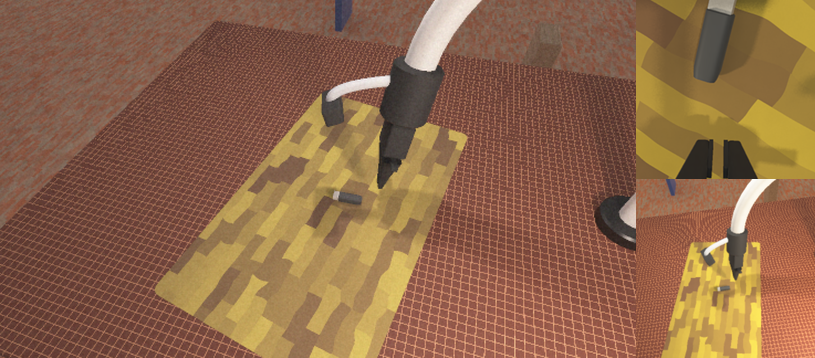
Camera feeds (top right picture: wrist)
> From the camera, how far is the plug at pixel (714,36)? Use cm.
13.8 centimetres.
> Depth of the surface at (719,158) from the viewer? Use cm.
17.6 centimetres.
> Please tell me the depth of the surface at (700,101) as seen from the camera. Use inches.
6.5 inches.
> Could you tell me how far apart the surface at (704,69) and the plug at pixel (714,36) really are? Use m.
0.018 metres.
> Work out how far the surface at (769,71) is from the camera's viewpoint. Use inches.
6.0 inches.
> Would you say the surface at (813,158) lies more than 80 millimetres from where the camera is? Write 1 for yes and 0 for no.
1
